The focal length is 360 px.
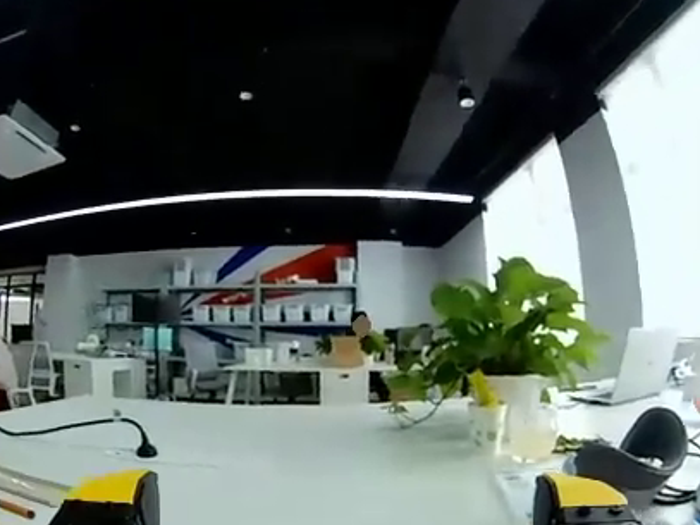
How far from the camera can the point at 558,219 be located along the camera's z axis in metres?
2.83

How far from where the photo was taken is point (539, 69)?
2159 mm

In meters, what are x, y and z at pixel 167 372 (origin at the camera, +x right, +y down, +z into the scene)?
(-2.250, 1.290, 3.906)

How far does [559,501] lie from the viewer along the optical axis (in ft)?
0.23

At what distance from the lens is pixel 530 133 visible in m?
2.93

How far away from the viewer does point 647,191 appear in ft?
5.72

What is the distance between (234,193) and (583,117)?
3505 mm

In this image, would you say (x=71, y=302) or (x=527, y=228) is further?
(x=71, y=302)

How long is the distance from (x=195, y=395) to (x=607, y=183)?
15.075 ft

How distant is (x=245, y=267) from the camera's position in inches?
209.42

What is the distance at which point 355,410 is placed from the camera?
982mm

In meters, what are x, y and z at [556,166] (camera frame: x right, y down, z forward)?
(1.841, -0.929, 2.825)

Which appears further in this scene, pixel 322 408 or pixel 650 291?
pixel 650 291

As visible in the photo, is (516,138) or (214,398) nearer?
(516,138)

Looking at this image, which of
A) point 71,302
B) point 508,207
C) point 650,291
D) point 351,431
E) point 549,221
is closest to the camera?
point 351,431

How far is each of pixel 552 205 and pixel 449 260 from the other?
2492 mm

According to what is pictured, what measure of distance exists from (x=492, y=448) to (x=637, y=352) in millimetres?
566

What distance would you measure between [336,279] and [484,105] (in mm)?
3368

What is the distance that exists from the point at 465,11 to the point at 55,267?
21.041 feet

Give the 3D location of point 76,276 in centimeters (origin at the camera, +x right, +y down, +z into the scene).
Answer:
(-446.3, 5.3, 472.1)

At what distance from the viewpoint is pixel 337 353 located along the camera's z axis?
3.02m

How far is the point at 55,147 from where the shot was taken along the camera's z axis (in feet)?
7.74

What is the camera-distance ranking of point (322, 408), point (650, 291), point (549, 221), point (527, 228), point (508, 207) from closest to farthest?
point (322, 408) < point (650, 291) < point (549, 221) < point (527, 228) < point (508, 207)
